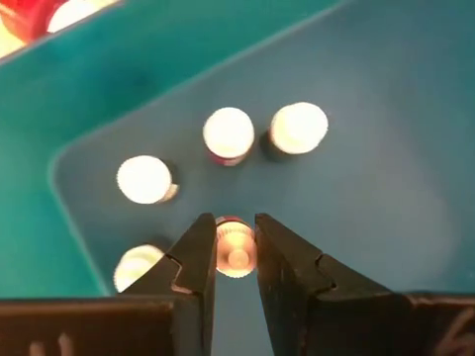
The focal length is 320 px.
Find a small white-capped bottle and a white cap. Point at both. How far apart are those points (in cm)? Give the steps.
Small white-capped bottle: pixel (146, 184), depth ≈ 11.5 cm
White cap: pixel (298, 129), depth ≈ 11.2 cm
Difference across the image ≈ 5.7 cm
Depth difference = 11.5 - 11.2 = 0.3 cm
Total distance = √(difference across the image² + depth difference²) = √(5.7² + 0.3²) = 5.7 cm
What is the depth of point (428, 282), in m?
0.151
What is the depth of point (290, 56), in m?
0.155
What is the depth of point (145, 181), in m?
0.115
